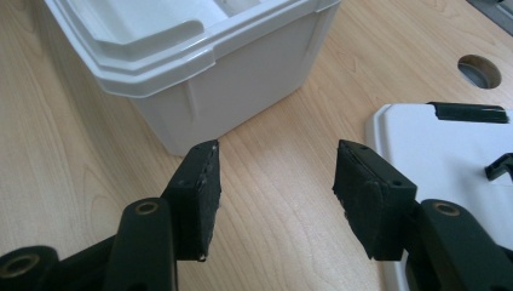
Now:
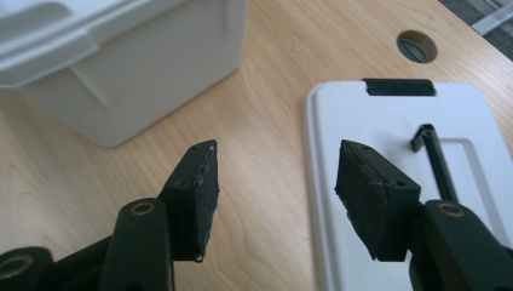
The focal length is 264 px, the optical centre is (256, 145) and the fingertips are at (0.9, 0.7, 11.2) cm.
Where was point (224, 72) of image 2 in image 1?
[291, 89]
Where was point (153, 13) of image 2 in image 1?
[265, 33]
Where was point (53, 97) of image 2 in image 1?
[161, 107]
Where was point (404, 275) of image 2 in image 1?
out of view
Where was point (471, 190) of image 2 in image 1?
out of view
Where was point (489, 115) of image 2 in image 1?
out of view
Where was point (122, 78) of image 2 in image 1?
[218, 91]
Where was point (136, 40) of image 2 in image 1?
[241, 57]
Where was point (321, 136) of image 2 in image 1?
[391, 158]
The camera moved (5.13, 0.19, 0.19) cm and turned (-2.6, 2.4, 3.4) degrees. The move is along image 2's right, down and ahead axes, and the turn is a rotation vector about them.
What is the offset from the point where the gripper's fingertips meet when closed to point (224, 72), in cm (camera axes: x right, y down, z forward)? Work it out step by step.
In image 1: (291, 89)
Lens distortion: small
With the camera's turn undone = (291, 89) rotated by (2.6, -2.4, -3.4) degrees = (276, 75)
Parallax in x = 276 − 224 = 52 px
Pixels from centre = 276 − 256 = 20 px
Depth = (focal length × move right − pixels from centre × move ahead) ÷ parallax = (264 × 5.13 − 20 × 0.19) ÷ 52 = (1354.32 − 3.8) ÷ 52 = 1350.52 ÷ 52 = 26.0 cm
Right of the camera = (x − centre x) × depth ÷ focal length = (224 − 256) × 26.0 ÷ 264 = -3.2 cm
Down from the camera = (y − centre y) × depth ÷ focal length = (72 − 145) × 26.0 ÷ 264 = -7.2 cm
Offset = (right, down, depth) − fingertips = (-3.2, -7.2, 26.0) − (0.9, 0.7, 11.2) = (-4.1, -7.9, 14.8) cm
Between the fingers? no
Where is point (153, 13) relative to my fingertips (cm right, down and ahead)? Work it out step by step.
In image 1: (265, 33)
Lens distortion: small
With the camera's turn undone = (265, 33) rotated by (2.6, -2.4, -3.4) degrees = (247, 19)
Parallax in x = 247 − 153 = 94 px
Pixels from centre = 247 − 256 = -9 px
Depth = (focal length × move right − pixels from centre × move ahead) ÷ parallax = (264 × 5.13 − (-9) × 0.19) ÷ 94 = (1354.32 − (-1.71)) ÷ 94 = 1356.03 ÷ 94 = 14.4 cm
Right of the camera = (x − centre x) × depth ÷ focal length = (153 − 256) × 14.4 ÷ 264 = -5.6 cm
Down from the camera = (y − centre y) × depth ÷ focal length = (13 − 145) × 14.4 ÷ 264 = -7.2 cm
Offset = (right, down, depth) − fingertips = (-5.6, -7.2, 14.4) − (0.9, 0.7, 11.2) = (-6.5, -7.9, 3.2) cm
Between the fingers? no
